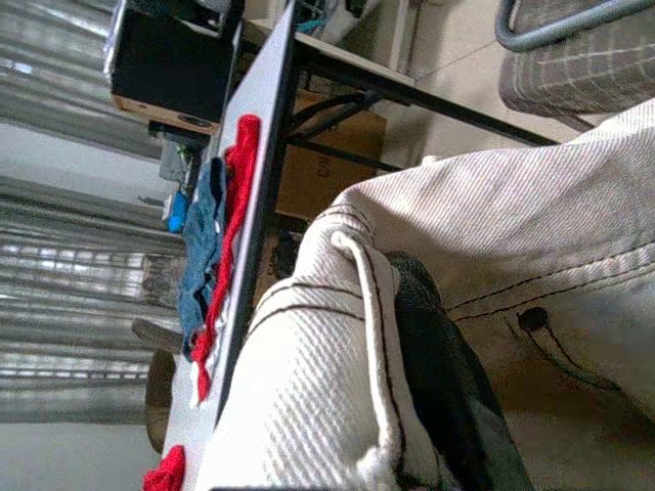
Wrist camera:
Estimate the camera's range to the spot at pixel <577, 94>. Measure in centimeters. 52.1
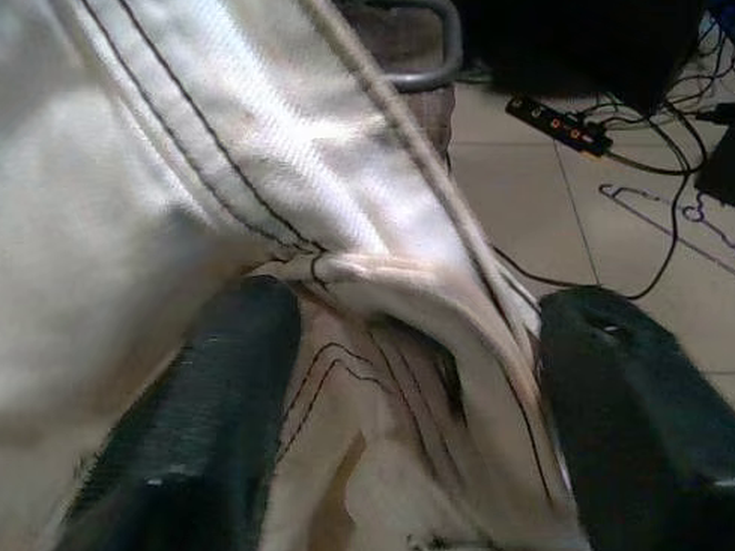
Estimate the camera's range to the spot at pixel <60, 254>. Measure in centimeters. 10.2
